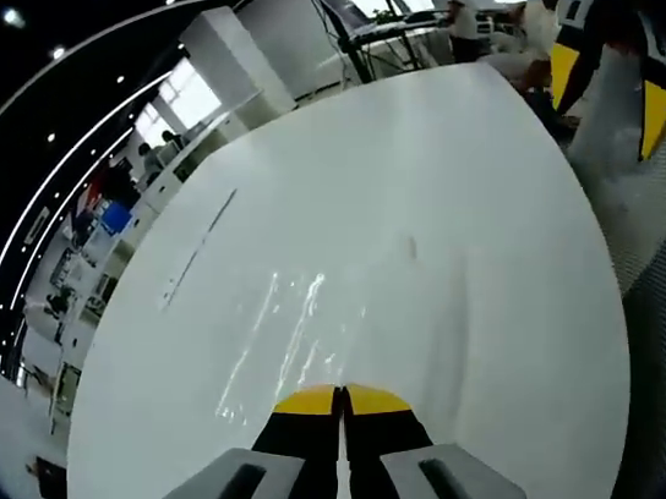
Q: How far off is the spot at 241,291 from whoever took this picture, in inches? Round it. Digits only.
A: 12
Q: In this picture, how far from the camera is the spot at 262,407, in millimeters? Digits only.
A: 188
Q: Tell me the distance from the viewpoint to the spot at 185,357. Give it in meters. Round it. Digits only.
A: 0.28
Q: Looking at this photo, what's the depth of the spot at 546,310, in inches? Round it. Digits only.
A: 5
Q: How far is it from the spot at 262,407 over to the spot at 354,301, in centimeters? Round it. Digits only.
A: 13
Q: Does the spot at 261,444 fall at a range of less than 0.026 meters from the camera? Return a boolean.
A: False
